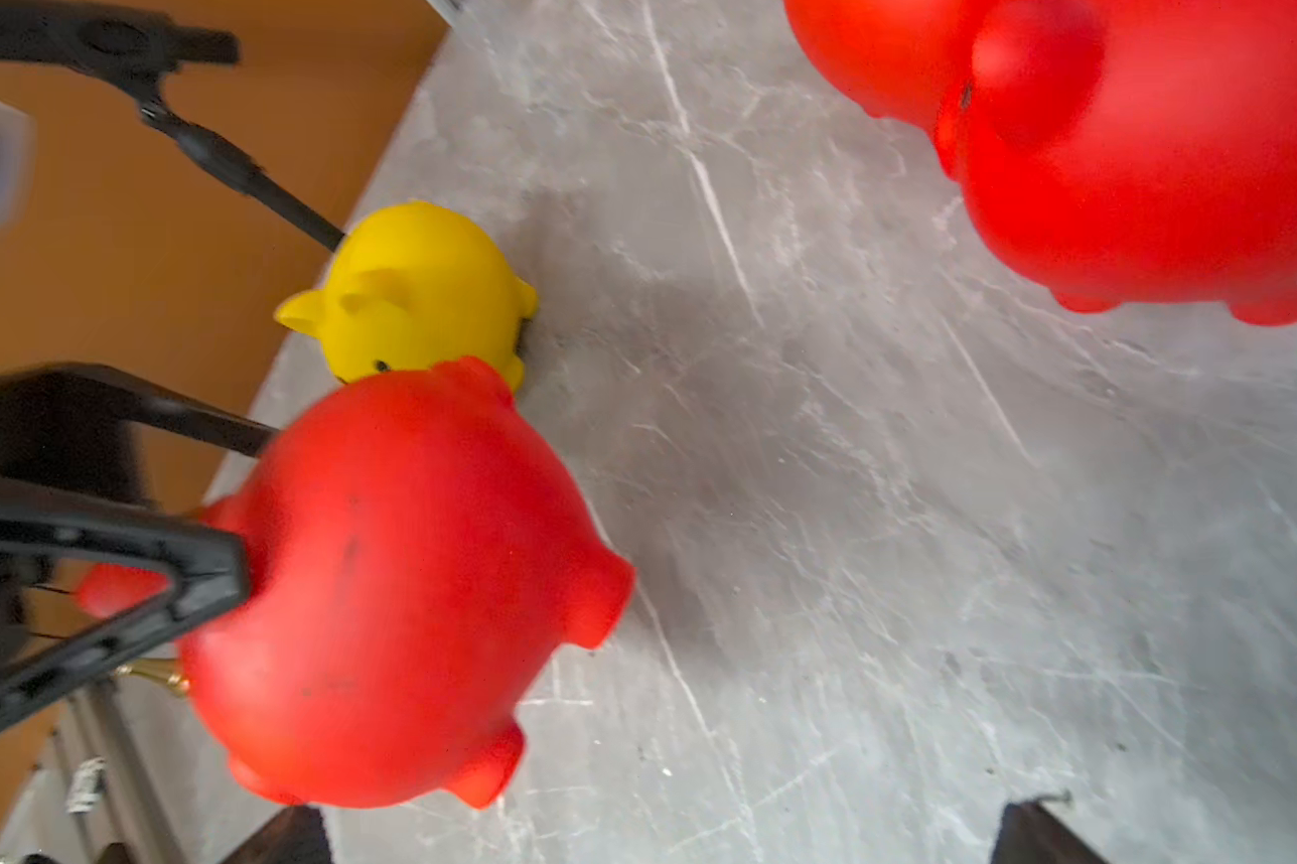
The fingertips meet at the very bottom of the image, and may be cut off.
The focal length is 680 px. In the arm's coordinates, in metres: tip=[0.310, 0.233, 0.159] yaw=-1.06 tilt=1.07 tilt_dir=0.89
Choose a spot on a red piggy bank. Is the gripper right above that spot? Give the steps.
Red piggy bank: at (430, 560)
Where the gripper would land: (937, 848)
Offset right in the image ≈ -0.073 m
Offset up in the image ≈ 0.054 m
Image right, in the arm's axes = (cos(yaw), sin(yaw)) = (cos(-1.06), sin(-1.06)) = (0.489, -0.872)
Image up, in the arm's axes = (-sin(yaw), cos(yaw)) = (0.872, 0.489)
Move = offset right × image right + offset up × image up = -0.073 × (0.489, -0.872) + 0.054 × (0.872, 0.489) = (0.011, 0.090) m
Goal = tip + move = (0.310, 0.233) + (0.011, 0.090) = (0.321, 0.323) m
Distance to move = √(0.011² + 0.090²) = 0.091 m
Lined up (within 0.02 m)? 0.091 ≥ 0.02, so no
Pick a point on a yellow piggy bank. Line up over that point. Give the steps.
Yellow piggy bank: at (423, 296)
Where the gripper would land: (937, 848)
Offset right in the image ≈ -0.195 m
Offset up in the image ≈ 0.229 m
Image right, in the arm's axes = (cos(yaw), sin(yaw)) = (cos(-1.06), sin(-1.06)) = (0.489, -0.872)
Image up, in the arm's axes = (-sin(yaw), cos(yaw)) = (0.872, 0.489)
Move = offset right × image right + offset up × image up = -0.195 × (0.489, -0.872) + 0.229 × (0.872, 0.489) = (0.104, 0.282) m
Goal = tip + move = (0.310, 0.233) + (0.104, 0.282) = (0.414, 0.515) m
Distance to move = √(0.104² + 0.282²) = 0.301 m
Already lined up (within 0.02 m)? 0.301 ≥ 0.02, so no
